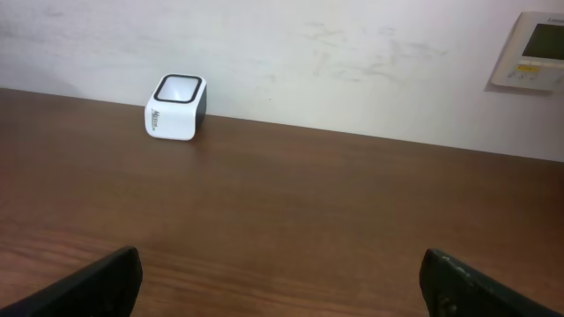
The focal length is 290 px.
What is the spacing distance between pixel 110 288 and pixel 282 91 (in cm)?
55.7

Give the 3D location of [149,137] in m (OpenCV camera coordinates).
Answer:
(-0.239, -0.036, 0.525)

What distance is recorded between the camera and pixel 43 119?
54.9 cm

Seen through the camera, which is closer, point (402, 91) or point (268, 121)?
point (402, 91)

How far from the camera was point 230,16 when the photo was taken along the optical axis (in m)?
0.545

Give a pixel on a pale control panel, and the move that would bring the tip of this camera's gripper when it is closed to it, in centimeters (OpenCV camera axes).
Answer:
[533,48], offset (46.1, -23.2, 41.9)

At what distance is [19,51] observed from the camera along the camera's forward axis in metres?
0.624

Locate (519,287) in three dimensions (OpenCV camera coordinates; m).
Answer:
(0.258, 0.140, 0.304)

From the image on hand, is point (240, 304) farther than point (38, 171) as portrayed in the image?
No

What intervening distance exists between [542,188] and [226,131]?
58.8cm

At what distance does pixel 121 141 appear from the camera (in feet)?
1.645

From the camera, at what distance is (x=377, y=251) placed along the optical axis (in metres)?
0.332

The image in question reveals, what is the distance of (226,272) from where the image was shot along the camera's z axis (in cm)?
28.7

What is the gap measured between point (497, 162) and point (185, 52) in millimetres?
677

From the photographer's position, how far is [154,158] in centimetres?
46.2

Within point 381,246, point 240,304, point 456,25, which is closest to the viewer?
point 240,304

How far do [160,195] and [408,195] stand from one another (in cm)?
36.4

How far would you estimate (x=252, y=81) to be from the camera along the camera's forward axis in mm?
601
